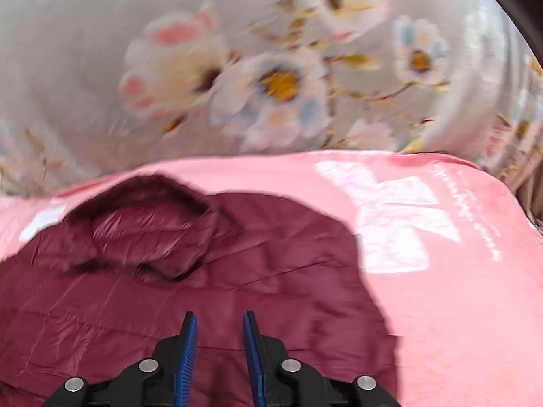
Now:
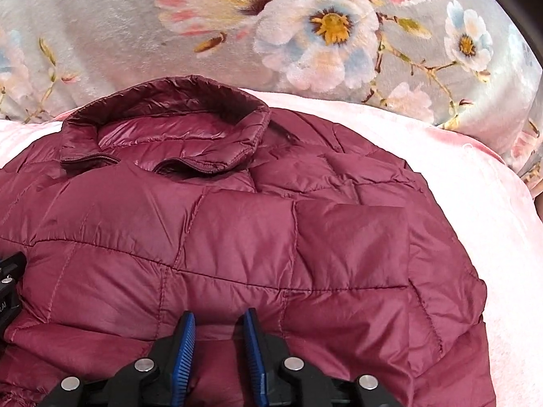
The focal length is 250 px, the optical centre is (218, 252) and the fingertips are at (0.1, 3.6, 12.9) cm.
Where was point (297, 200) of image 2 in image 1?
[235, 292]
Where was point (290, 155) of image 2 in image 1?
[236, 246]
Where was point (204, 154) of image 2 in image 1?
[170, 257]
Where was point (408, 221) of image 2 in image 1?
[321, 299]
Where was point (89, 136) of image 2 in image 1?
[85, 231]
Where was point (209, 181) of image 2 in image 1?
[174, 281]
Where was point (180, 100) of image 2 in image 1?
[151, 194]
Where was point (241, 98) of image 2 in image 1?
[196, 198]
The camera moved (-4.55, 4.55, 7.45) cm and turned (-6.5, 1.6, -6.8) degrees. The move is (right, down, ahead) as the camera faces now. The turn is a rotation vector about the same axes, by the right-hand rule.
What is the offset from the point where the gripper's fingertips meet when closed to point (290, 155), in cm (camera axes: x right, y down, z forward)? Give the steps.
In image 1: (236, 246)
Lens distortion: too large to triangulate
Depth by eye ≈ 19.1 cm
Right of the camera ≈ 5.9 cm
Down from the camera ≈ -8.1 cm
From the fingertips = (right, down, depth) - fingertips = (5.9, -8.1, 19.1) - (0.1, 3.6, 12.9) = (5.8, -11.7, 6.2) cm
Would the fingertips close on that exact spot? no
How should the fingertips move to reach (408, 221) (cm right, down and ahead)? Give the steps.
In image 1: (321, 299)
Lens distortion: too large to triangulate
Depth by eye ≈ 12.5 cm
Right of the camera ≈ 12.2 cm
Down from the camera ≈ -2.0 cm
From the fingertips = (right, down, depth) - fingertips = (12.2, -2.0, 12.5) - (0.1, 3.6, 12.9) = (12.1, -5.6, -0.4) cm
Would the fingertips close on that exact spot? no
